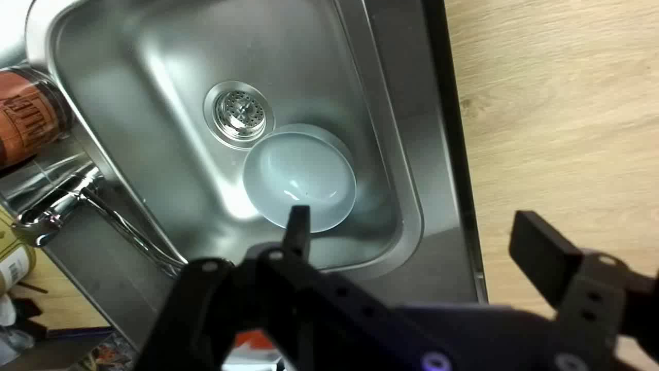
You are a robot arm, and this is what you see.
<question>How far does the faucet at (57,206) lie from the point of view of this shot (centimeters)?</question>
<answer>Approx. 47 centimetres.</answer>
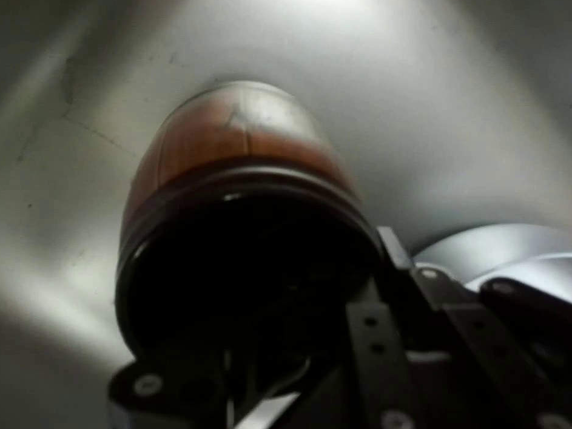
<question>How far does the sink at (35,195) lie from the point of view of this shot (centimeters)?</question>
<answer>Approx. 23 centimetres.</answer>
